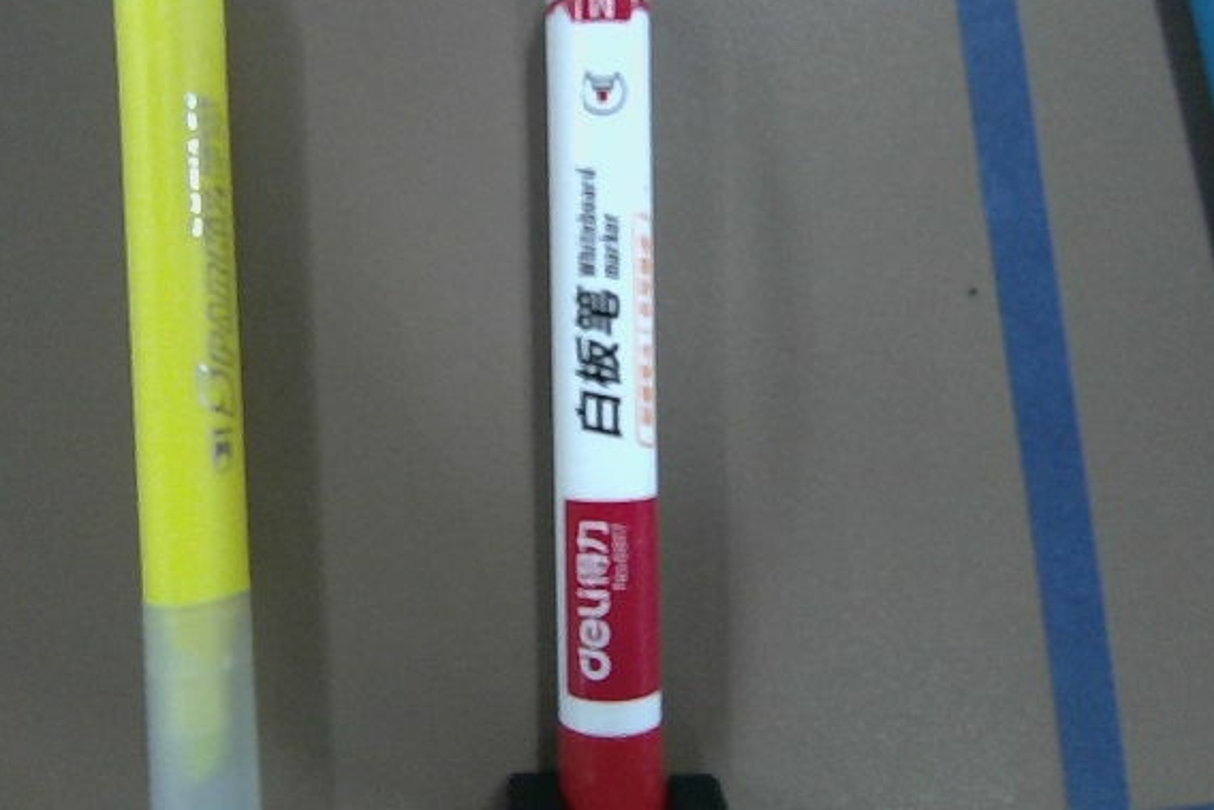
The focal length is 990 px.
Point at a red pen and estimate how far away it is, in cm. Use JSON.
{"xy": [599, 3], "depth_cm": 14.3}
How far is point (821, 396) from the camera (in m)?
0.16
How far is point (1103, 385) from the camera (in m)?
0.16
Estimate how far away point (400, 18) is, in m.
0.16
